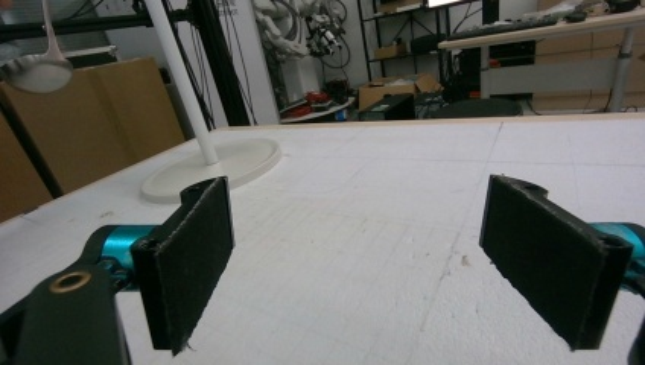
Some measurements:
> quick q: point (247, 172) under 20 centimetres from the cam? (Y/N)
N
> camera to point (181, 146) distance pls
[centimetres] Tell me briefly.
Point (181, 146) lies at roughly 68.7 centimetres from the camera.
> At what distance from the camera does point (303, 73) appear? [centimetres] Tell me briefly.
The camera is separated from point (303, 73) by 303.0 centimetres.
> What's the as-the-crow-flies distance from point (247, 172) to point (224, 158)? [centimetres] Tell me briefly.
distance from point (247, 172) to point (224, 158) is roughly 9.1 centimetres
